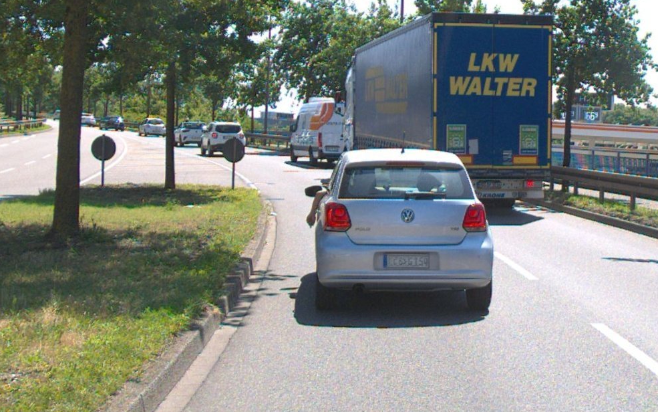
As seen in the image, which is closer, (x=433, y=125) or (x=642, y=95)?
(x=433, y=125)

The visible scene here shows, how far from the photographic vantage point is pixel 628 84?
90.7 ft

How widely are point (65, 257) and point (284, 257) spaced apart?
112 inches

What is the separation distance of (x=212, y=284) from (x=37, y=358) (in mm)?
3340

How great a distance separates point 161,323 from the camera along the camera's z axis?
26.5 feet

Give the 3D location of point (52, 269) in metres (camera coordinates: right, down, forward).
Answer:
(-2.80, 0.61, 11.35)

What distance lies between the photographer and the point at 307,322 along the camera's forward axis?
9453mm

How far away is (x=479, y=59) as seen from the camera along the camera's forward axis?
21787mm

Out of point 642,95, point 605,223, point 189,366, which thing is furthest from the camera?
point 642,95

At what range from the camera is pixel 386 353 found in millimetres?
8002

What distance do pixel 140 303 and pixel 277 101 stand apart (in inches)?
2666

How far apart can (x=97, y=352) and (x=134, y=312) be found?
1.47 metres

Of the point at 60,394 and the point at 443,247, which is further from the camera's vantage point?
the point at 443,247

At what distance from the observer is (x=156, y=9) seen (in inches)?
577

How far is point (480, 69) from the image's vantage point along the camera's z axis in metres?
21.8

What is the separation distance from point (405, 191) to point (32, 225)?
906cm

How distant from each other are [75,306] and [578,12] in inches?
859

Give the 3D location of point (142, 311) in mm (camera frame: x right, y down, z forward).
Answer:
(-1422, 768, 8515)

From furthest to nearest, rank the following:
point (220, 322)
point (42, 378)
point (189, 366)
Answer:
point (220, 322)
point (189, 366)
point (42, 378)

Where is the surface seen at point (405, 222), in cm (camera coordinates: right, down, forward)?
(67, 14, 949)

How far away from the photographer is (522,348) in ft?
26.7

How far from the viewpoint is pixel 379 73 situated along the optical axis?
98.1ft
